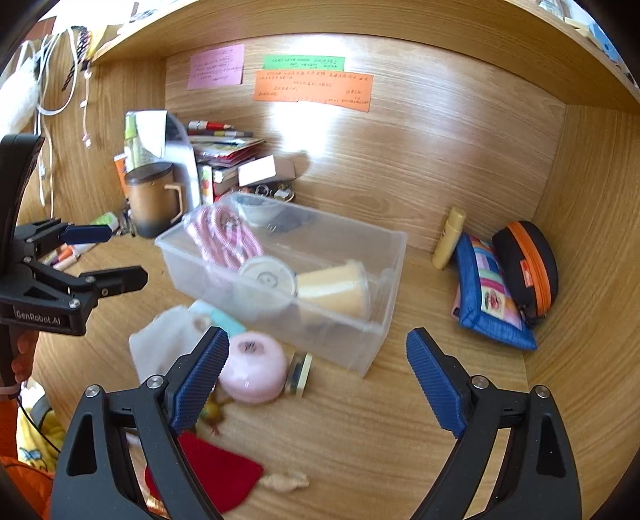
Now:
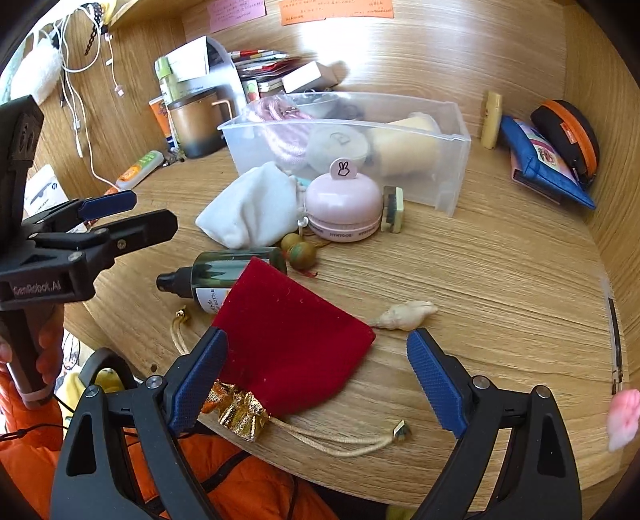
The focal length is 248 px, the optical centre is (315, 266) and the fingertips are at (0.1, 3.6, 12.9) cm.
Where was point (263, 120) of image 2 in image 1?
[199, 236]
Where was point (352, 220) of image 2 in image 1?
[254, 392]
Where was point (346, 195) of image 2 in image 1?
[250, 371]
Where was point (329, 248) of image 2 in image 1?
[235, 405]
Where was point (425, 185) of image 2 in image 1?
[341, 346]
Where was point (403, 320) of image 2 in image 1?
[277, 487]
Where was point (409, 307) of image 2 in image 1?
[286, 479]
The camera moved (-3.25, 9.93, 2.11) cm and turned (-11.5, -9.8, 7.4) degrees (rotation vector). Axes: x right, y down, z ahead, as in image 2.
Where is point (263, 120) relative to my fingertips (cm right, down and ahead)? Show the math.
Match in image 1: (199, 236)
Lens distortion: too large to triangulate
Depth by eye ≈ 25.3 cm
Right of the camera ≈ -6.2 cm
Down from the camera ≈ -17.3 cm
Offset = (right, down, depth) - fingertips = (-6.2, -17.3, 25.3) - (0.1, 3.6, 12.9) = (-6.3, -20.9, 12.4) cm
Between the fingers? no
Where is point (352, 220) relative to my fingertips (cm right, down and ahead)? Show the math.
Match in image 1: (254, 392)
Lens distortion: too large to triangulate
Depth by eye ≈ 17.0 cm
Right of the camera = (x - centre x) * depth / focal length = (352 - 315) * 17.0 / 248 = 2.5 cm
Down from the camera = (y - centre y) * depth / focal length = (220 - 266) * 17.0 / 248 = -3.2 cm
Offset = (right, down, depth) - fingertips = (2.5, -3.2, 17.0) - (0.1, 3.6, 12.9) = (2.4, -6.8, 4.1) cm
Between the fingers? no
